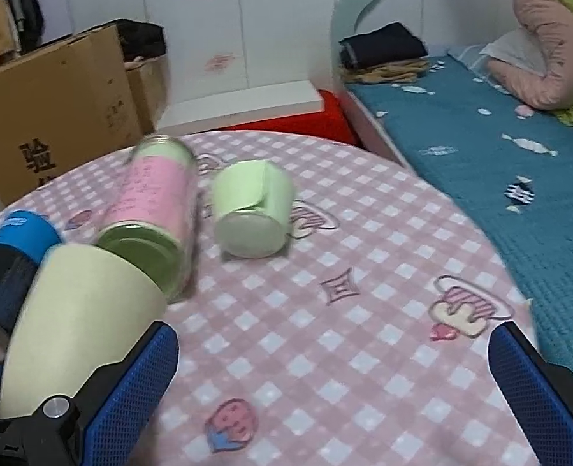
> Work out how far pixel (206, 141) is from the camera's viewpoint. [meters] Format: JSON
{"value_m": 0.461}
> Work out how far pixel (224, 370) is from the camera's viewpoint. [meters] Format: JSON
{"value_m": 0.213}
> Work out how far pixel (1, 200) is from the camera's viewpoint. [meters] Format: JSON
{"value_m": 1.032}
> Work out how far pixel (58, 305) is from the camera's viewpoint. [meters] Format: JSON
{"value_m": 0.166}
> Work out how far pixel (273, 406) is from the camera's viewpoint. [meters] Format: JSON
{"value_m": 0.191}
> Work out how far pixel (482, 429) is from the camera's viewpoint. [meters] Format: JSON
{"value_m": 0.157}
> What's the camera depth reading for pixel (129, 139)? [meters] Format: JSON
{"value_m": 1.160}
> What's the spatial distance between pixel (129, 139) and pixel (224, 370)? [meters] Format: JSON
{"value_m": 1.121}
